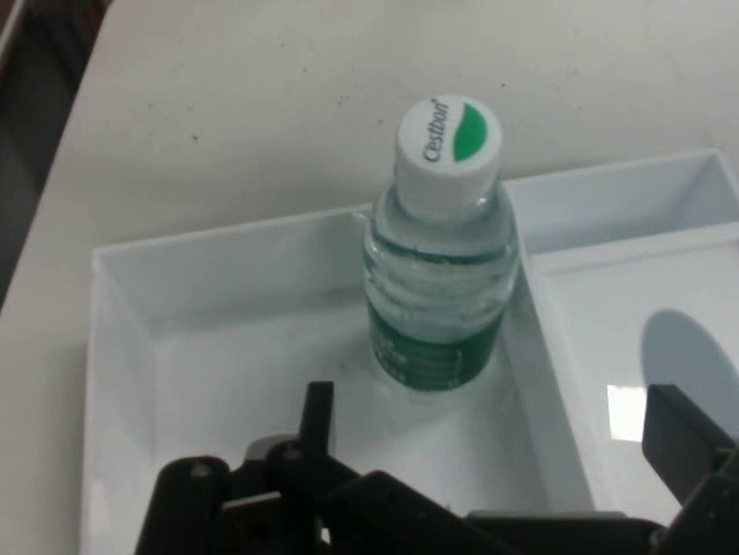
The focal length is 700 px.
The range from the camera to the white cap is 21.3 cm.
To grasp the white cap, the gripper must open about 3.1 cm.
